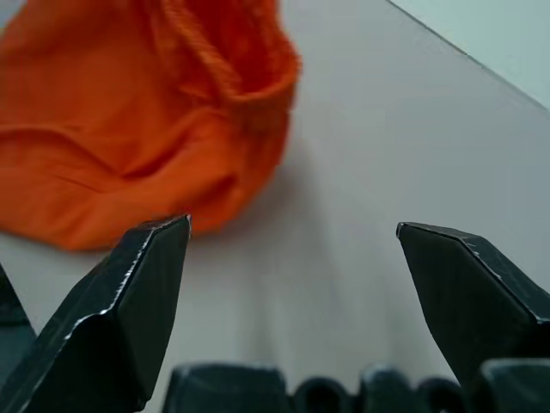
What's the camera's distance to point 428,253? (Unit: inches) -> Its depth is about 3.4 inches.
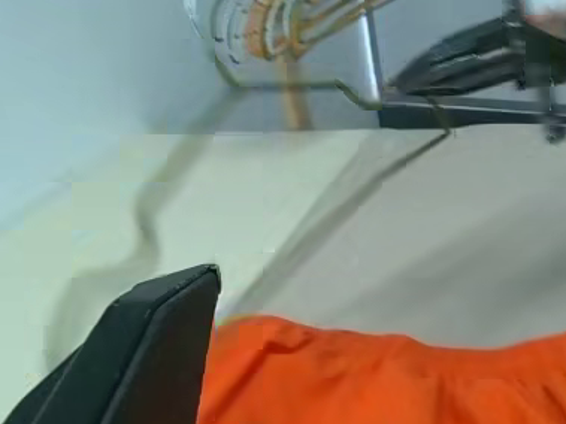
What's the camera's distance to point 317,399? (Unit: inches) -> Its depth is about 14.6 inches.
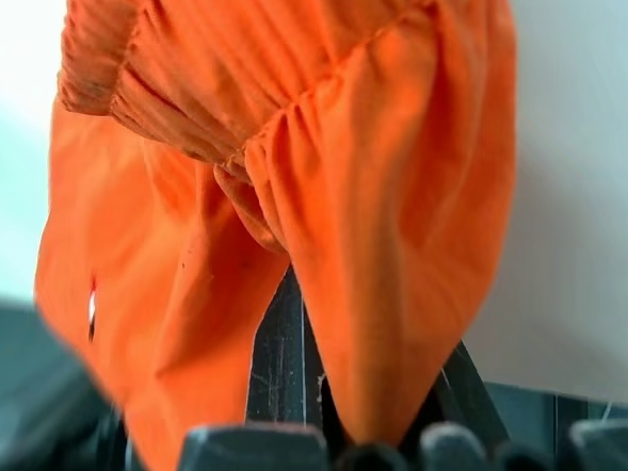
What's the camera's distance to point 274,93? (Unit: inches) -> Its depth is about 2.5 inches.
